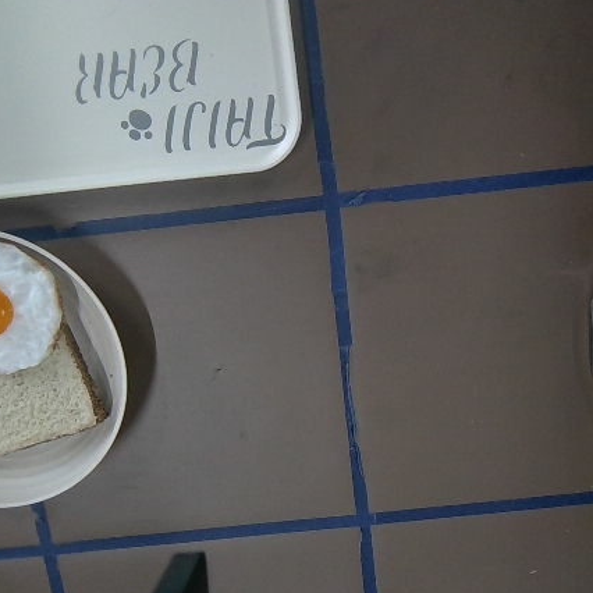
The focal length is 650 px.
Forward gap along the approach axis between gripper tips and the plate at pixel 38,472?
0.305 m
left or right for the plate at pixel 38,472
left
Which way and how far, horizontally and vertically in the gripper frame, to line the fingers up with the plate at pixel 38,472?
left 0.243 m, down 0.081 m
